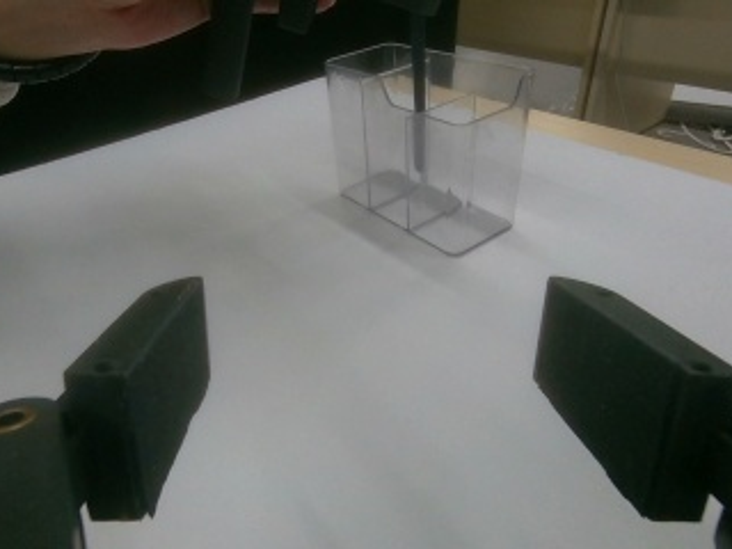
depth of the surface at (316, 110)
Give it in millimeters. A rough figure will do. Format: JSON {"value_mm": 543}
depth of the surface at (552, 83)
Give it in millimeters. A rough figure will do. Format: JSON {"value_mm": 1870}
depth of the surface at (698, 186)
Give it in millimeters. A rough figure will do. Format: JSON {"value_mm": 372}
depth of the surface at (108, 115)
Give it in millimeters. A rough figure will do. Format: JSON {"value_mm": 988}
